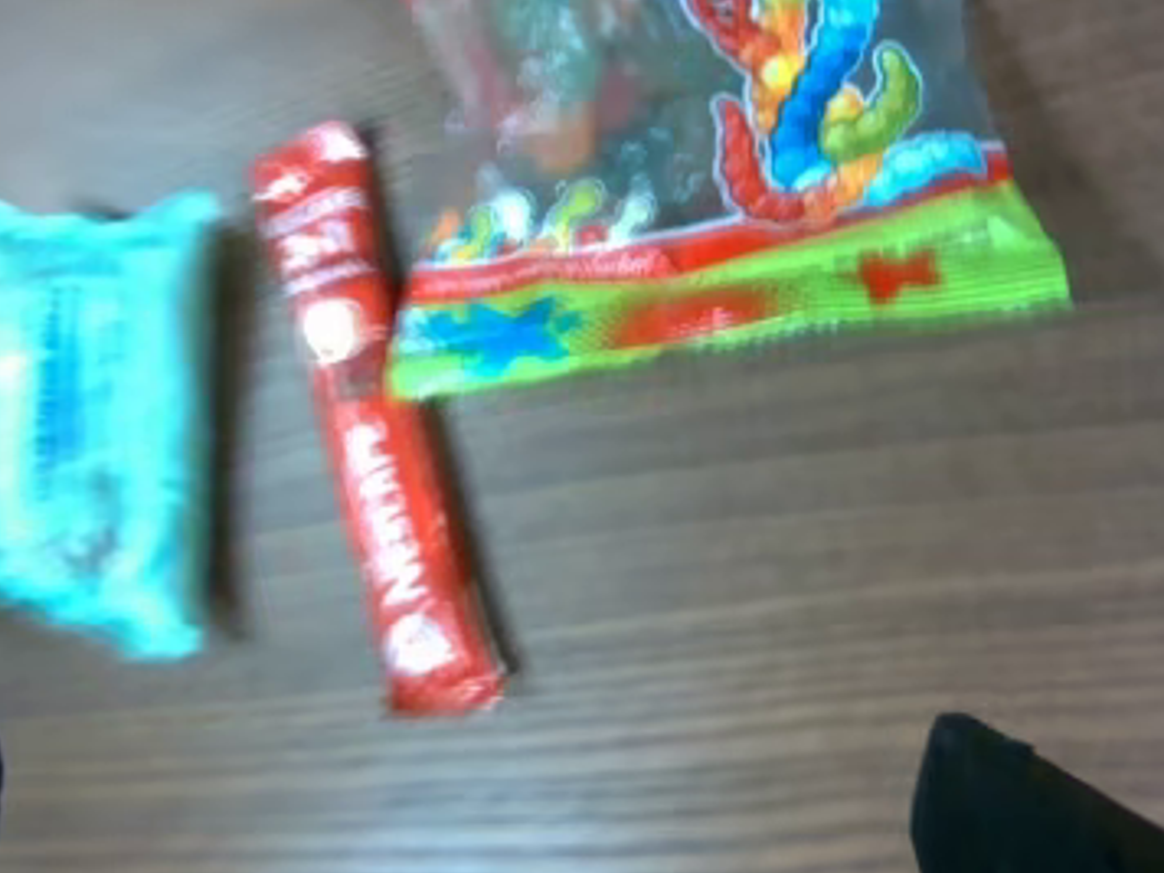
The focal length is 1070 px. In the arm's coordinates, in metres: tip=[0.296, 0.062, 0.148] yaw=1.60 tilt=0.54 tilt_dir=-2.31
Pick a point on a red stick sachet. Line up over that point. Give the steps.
Red stick sachet: pixel (315, 181)
Going straight down, the gripper lands at: (734, 484)
Gap right in the image ≈ -0.106 m
Gap up in the image ≈ 0.072 m
Image right, in the arm's axes = (cos(yaw), sin(yaw)) = (cos(1.60), sin(1.60)) = (-0.029, 1.000)
Image up, in the arm's axes = (-sin(yaw), cos(yaw)) = (-1.000, -0.029)
Move = gap right * image right + gap up * image up = -0.106 * (-0.029, 1.000) + 0.072 * (-1.000, -0.029) = (-0.069, -0.108) m
Goal = tip + move = (0.296, 0.062) + (-0.069, -0.108) = (0.227, -0.046) m
Distance to move = sqrt((-0.069)^2 + (-0.108)^2) = 0.128 m
Lined up before moving (within 0.02 m)? 0.128 >= 0.02, so no
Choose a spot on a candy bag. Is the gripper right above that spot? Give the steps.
Candy bag: pixel (76, 292)
Going straight down, the gripper lands at: (734, 484)
Gap right in the image ≈ -0.166 m
Gap up in the image ≈ 0.043 m
Image right, in the arm's axes = (cos(yaw), sin(yaw)) = (cos(1.60), sin(1.60)) = (-0.029, 1.000)
Image up, in the arm's axes = (-sin(yaw), cos(yaw)) = (-1.000, -0.029)
Move = gap right * image right + gap up * image up = -0.166 * (-0.029, 1.000) + 0.043 * (-1.000, -0.029) = (-0.038, -0.167) m
Goal = tip + move = (0.296, 0.062) + (-0.038, -0.167) = (0.258, -0.105) m
Distance to move = sqrt((-0.038)^2 + (-0.167)^2) = 0.171 m
Lined up (within 0.02 m)? 0.171 >= 0.02, so no
